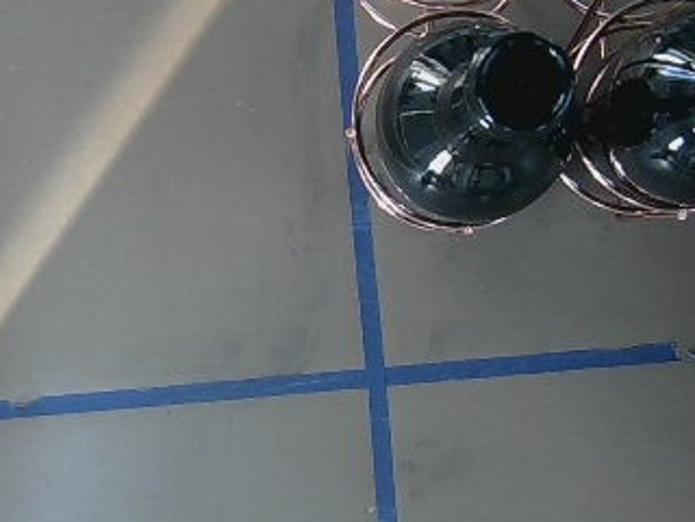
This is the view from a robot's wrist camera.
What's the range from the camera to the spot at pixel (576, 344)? 50.9 centimeters.
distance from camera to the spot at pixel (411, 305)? 51.1 centimeters.
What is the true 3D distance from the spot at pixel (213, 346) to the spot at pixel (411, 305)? 10.3 centimeters.
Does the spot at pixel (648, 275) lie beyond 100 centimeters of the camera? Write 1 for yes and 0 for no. 0
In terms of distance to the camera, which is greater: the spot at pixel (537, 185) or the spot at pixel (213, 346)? The spot at pixel (213, 346).
